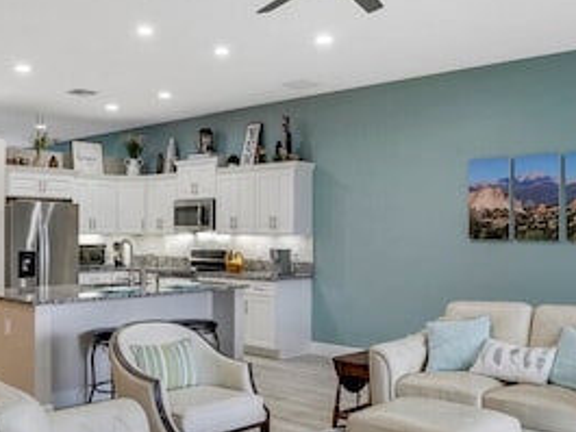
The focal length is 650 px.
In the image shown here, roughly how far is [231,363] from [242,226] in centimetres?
376

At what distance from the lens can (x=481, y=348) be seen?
4335mm

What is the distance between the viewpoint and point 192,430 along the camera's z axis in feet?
11.3

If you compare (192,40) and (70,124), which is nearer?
(192,40)

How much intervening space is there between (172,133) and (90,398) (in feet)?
15.6

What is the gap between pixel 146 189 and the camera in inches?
350

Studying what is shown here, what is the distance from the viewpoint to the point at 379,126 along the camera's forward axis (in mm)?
6875

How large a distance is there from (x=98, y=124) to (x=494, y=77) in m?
5.67

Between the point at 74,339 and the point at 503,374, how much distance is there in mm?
3165

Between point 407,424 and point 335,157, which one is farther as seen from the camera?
point 335,157

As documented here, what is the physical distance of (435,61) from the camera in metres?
6.02

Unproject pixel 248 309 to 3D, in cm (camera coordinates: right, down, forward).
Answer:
(-44, 105, 722)

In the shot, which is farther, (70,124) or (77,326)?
(70,124)

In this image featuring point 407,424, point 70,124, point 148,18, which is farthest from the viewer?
point 70,124

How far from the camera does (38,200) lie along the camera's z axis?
7953 millimetres

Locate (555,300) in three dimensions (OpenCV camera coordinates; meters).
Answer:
(2.31, 0.74, 5.70)

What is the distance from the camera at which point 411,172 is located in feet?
21.7

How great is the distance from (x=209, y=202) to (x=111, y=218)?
1.65 m

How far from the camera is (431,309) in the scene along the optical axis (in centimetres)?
641

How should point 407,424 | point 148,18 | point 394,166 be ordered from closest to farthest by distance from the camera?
point 407,424
point 148,18
point 394,166

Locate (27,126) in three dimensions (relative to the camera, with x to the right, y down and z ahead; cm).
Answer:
(-384, -130, 949)

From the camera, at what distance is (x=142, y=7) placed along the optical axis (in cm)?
450

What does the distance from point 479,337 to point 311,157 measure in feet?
11.6
